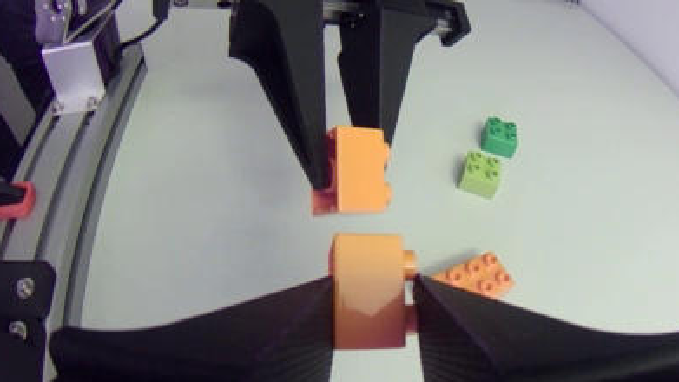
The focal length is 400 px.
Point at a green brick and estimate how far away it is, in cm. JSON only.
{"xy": [480, 176], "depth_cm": 32.1}
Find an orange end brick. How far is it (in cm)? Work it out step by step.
Pixel: (356, 193)
Endpoints: (351, 127), (351, 210)
Span in the image = 210 - 127 = 83 px
Real span ~ 3.0 cm
Distance = focal length * real span / span in the image = 400 * 3.0 / 83 = 14.5 cm
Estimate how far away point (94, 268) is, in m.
0.22
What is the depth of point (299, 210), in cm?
29.1
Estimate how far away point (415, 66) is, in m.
0.46
